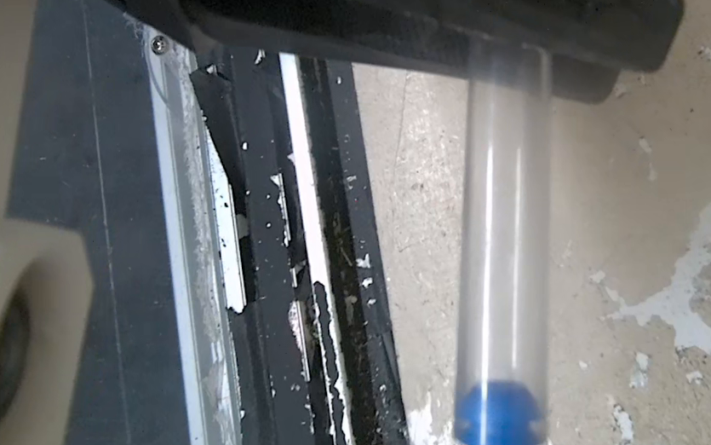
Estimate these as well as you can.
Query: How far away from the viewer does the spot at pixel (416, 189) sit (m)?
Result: Roughly 0.275 metres from the viewpoint.
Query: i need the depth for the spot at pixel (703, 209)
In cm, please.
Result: Around 21.3 centimetres.
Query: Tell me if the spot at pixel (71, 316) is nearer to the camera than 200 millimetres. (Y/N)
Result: Y
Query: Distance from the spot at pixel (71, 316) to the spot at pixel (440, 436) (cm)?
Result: They're about 21.2 centimetres apart.
